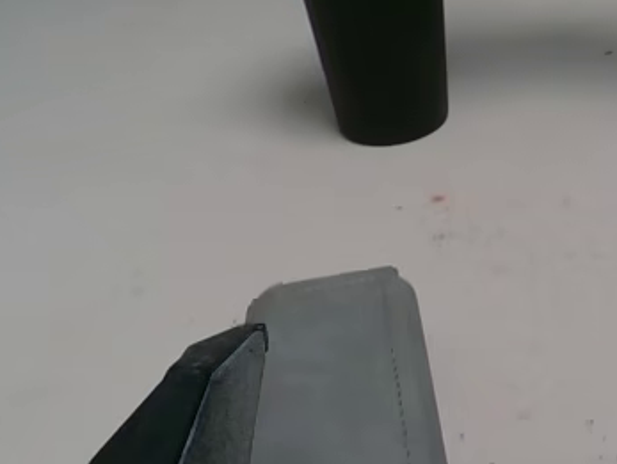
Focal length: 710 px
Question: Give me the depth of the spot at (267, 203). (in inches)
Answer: 13.2 in

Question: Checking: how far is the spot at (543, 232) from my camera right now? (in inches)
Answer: 10.6 in

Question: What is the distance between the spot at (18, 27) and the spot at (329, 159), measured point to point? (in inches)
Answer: 18.7 in

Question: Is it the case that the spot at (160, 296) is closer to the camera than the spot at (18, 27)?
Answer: Yep

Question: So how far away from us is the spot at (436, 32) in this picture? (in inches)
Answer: 13.3 in

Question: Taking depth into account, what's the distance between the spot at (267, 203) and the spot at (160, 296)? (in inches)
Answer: 2.8 in

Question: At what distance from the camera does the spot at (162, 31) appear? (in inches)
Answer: 23.6 in

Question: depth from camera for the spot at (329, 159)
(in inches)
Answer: 14.1 in

